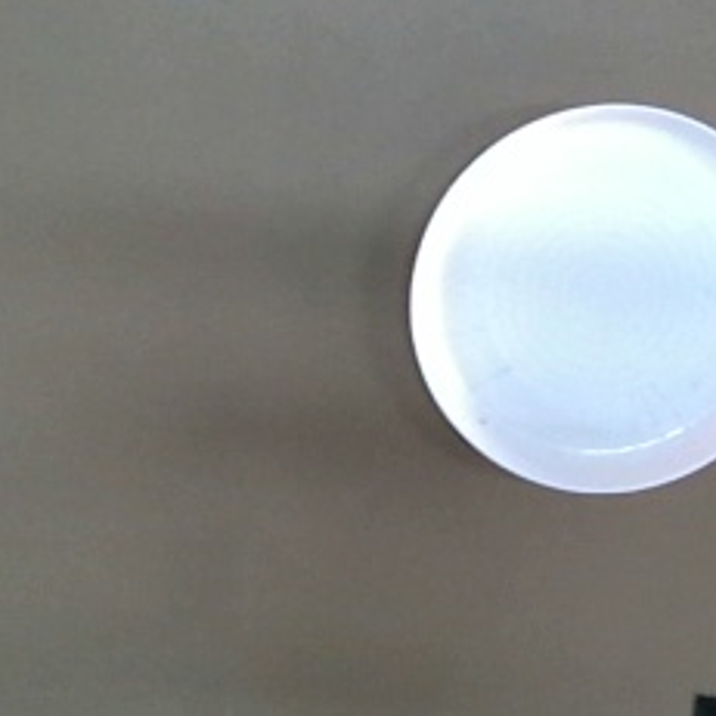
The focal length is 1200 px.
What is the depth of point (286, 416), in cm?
58.1
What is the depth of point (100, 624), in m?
0.60
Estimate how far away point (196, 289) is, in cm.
56.5
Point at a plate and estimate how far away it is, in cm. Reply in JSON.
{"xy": [609, 292], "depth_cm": 56.9}
